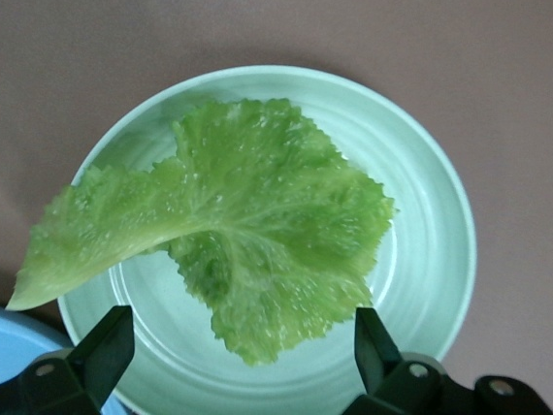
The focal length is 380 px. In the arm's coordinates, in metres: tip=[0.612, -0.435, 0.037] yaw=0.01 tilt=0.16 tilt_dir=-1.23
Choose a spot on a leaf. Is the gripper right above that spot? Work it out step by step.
Leaf: at (256, 231)
Going straight down, the gripper lands at: (244, 306)
Offset right in the image ≈ 0.006 m
Offset up in the image ≈ 0.038 m
Image right, in the arm's axes = (cos(yaw), sin(yaw)) = (cos(0.01), sin(0.01)) = (1.000, 0.010)
Image up, in the arm's axes = (-sin(yaw), cos(yaw)) = (-0.010, 1.000)
Move = offset right * image right + offset up * image up = 0.006 * (1.000, 0.010) + 0.038 * (-0.010, 1.000) = (0.006, 0.038) m
Target = tip + move = (0.612, -0.435) + (0.006, 0.038) = (0.618, -0.397) m
Length of the move = sqrt(0.006^2 + 0.038^2) = 0.038 m
Lined up (within 0.02 m)? 0.038 >= 0.02, so no
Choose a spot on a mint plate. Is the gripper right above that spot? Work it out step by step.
Mint plate: at (430, 241)
Going straight down, the gripper lands at: (244, 306)
Offset right in the image ≈ 0.094 m
Offset up in the image ≈ 0.026 m
Image right, in the arm's axes = (cos(yaw), sin(yaw)) = (cos(0.01), sin(0.01)) = (1.000, 0.010)
Image up, in the arm's axes = (-sin(yaw), cos(yaw)) = (-0.010, 1.000)
Move = offset right * image right + offset up * image up = 0.094 * (1.000, 0.010) + 0.026 * (-0.010, 1.000) = (0.094, 0.027) m
Target = tip + move = (0.612, -0.435) + (0.094, 0.027) = (0.706, -0.408) m
Length of the move = sqrt(0.094^2 + 0.027^2) = 0.098 m
Lined up (within 0.02 m)? 0.098 >= 0.02, so no
